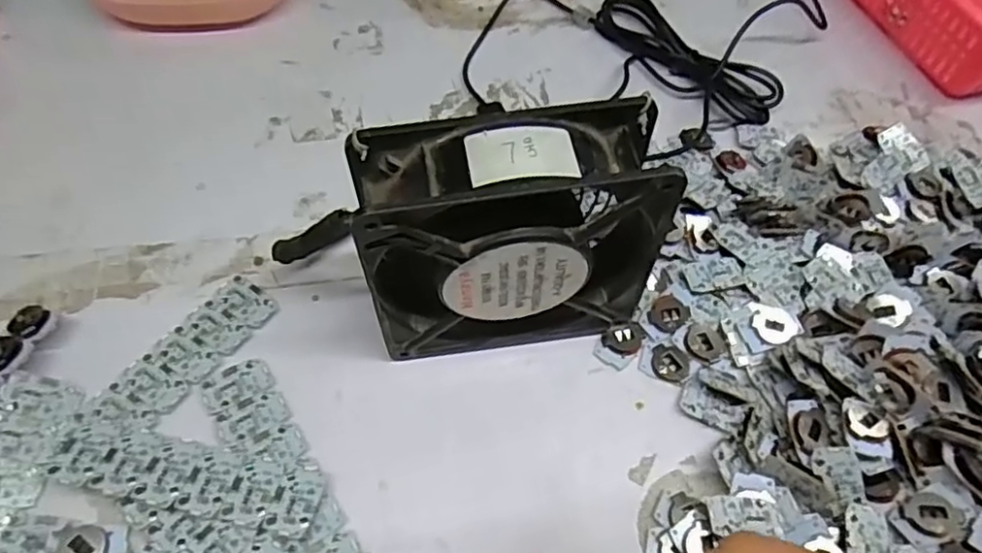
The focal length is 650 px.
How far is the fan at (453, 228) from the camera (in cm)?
28.2
